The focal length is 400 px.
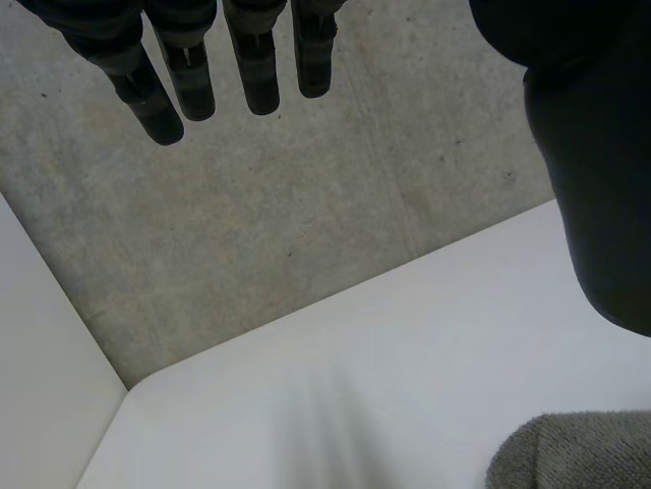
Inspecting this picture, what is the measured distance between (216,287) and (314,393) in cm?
29.6

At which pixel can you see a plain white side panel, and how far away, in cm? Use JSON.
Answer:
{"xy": [41, 345], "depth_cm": 54.2}

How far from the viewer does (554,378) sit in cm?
35.8

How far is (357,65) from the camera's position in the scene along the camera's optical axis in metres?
0.635

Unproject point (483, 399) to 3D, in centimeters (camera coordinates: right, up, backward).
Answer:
(14.5, -14.1, -36.8)

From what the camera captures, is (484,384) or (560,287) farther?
(560,287)

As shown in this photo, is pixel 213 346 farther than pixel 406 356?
Yes

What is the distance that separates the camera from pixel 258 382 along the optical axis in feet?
1.796

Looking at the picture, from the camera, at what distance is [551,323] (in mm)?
427

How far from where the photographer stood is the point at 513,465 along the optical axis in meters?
0.257

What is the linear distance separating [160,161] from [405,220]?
0.420m

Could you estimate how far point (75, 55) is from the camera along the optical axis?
0.571 metres

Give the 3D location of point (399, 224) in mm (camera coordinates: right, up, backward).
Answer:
(129, 41, -713)

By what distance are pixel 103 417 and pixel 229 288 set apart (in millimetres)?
268

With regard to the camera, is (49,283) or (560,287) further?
(49,283)

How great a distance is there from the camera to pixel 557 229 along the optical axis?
0.621m

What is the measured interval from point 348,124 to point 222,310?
1.258 feet

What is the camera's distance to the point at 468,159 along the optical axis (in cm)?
70.3
